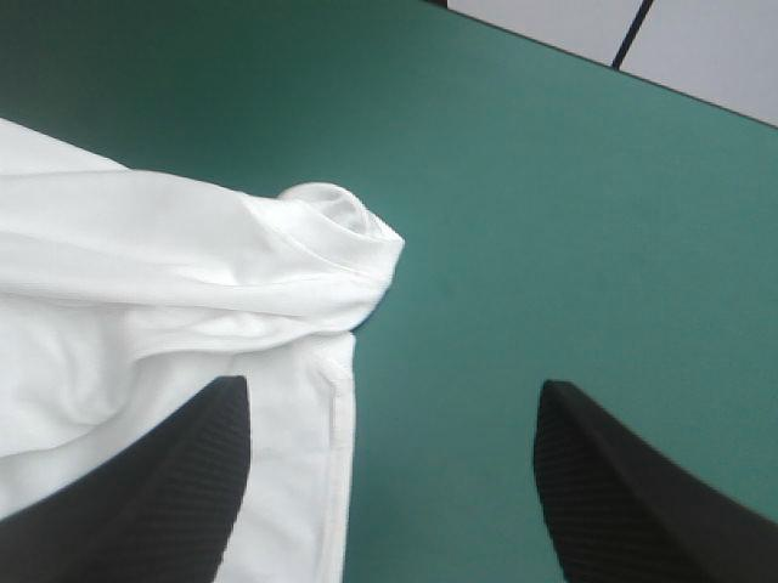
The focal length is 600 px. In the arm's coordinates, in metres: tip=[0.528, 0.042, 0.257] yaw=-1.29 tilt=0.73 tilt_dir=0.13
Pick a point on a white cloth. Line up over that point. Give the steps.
White cloth: at (150, 284)
Spot straight below the gripper: (336, 458)
Error right in the picture ≈ -0.096 m
Error up in the picture ≈ 0.081 m
Picture right, in the arm's axes = (cos(yaw), sin(yaw)) = (cos(-1.29), sin(-1.29)) = (0.277, -0.961)
Picture up, in the arm's axes = (-sin(yaw), cos(yaw)) = (0.961, 0.277)
Move = error right × picture right + error up × picture up = -0.096 × (0.277, -0.961) + 0.081 × (0.961, 0.277) = (0.051, 0.115) m
Goal = tip + move = (0.528, 0.042) + (0.051, 0.115) = (0.579, 0.157) m
Length of the move = √(0.051² + 0.115²) = 0.126 m
Lined up to begin with (within 0.02 m)? 0.126 ≥ 0.02, so no
